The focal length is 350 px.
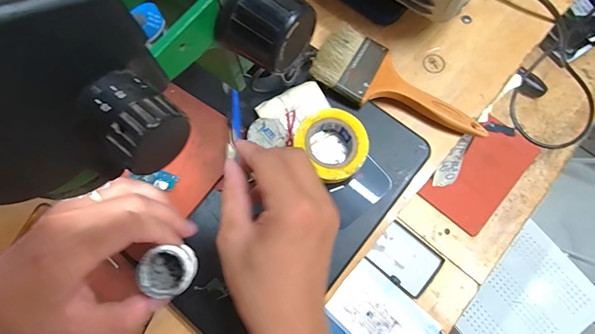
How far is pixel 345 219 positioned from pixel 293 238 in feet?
0.346

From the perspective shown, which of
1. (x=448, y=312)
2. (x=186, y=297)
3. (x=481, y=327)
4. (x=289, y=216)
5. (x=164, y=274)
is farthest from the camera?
(x=481, y=327)

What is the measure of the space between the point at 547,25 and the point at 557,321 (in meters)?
0.839

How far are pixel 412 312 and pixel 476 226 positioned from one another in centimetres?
26.1

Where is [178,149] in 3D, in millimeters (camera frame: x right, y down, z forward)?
(-51, -7, 148)

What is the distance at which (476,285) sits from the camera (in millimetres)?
669

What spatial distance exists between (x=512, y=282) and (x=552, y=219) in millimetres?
579

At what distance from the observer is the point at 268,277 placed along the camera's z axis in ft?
0.695

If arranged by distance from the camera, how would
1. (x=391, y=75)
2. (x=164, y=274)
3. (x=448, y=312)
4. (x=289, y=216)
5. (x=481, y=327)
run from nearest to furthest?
(x=289, y=216), (x=164, y=274), (x=391, y=75), (x=448, y=312), (x=481, y=327)

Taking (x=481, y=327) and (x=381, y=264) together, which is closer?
(x=381, y=264)

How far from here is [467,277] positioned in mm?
672

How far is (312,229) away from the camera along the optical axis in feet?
0.707

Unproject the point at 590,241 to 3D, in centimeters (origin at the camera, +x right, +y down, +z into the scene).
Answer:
(105.9, 27.0, 124.9)

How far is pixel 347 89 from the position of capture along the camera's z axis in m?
0.327

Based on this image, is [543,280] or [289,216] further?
[543,280]

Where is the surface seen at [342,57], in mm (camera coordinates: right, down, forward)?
(44, -109, 344)

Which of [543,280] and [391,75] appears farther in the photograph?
[543,280]

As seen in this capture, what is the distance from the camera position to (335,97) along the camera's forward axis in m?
0.339

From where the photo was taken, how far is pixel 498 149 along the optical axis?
72.8 cm

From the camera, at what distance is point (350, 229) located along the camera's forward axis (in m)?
0.304

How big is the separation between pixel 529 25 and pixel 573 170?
1176 mm

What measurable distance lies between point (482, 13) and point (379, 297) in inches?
16.53

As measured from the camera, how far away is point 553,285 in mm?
904
